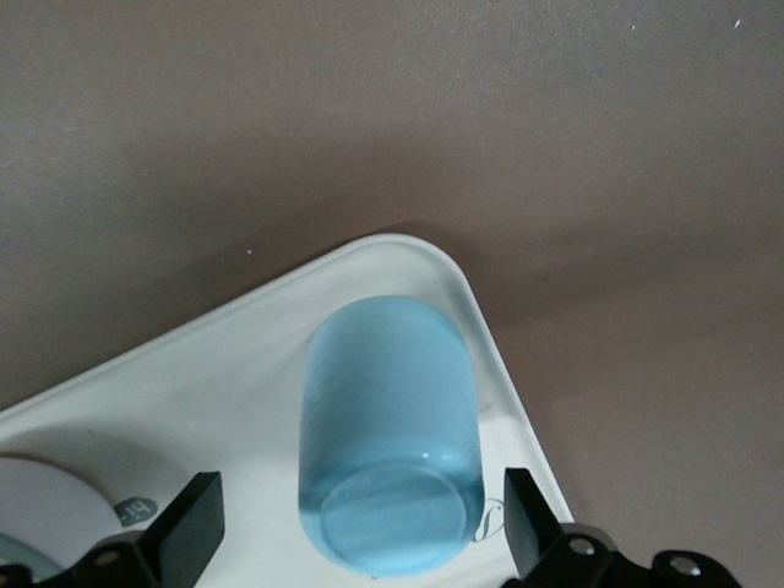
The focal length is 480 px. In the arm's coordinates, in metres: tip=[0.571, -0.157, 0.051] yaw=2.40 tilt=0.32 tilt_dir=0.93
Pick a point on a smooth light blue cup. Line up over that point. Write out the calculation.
Smooth light blue cup: at (390, 459)
Where the gripper would land: (366, 478)
Offset right in the picture ≈ 0.009 m
Offset up in the picture ≈ 0.031 m
Picture right, in the arm's axes = (cos(yaw), sin(yaw)) = (cos(2.40), sin(2.40)) = (-0.737, 0.675)
Picture up, in the arm's axes = (-sin(yaw), cos(yaw)) = (-0.675, -0.737)
Move = offset right × picture right + offset up × picture up = 0.009 × (-0.737, 0.675) + 0.031 × (-0.675, -0.737) = (-0.028, -0.017) m
Goal = tip + move = (0.571, -0.157) + (-0.028, -0.017) = (0.543, -0.174) m
Length of the move = √((-0.028)² + (-0.017)²) = 0.033 m
Lined up already (within 0.02 m)? 0.033 ≥ 0.02, so no
